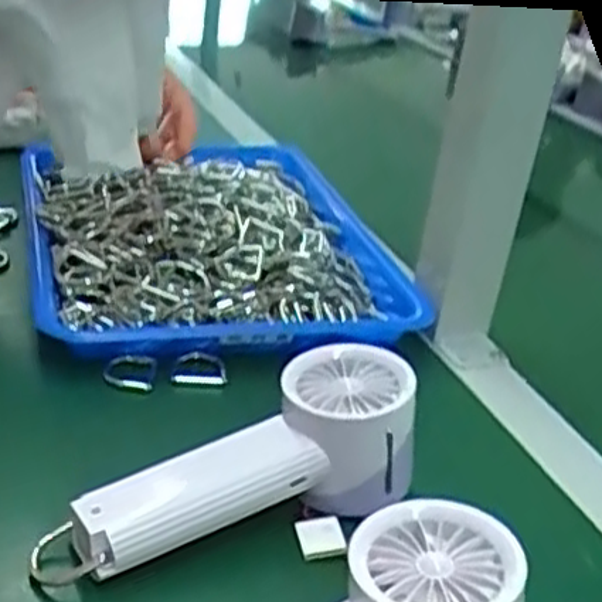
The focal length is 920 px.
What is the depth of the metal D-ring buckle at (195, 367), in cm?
54.4
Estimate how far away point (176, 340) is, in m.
0.639
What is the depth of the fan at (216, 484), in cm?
43.3
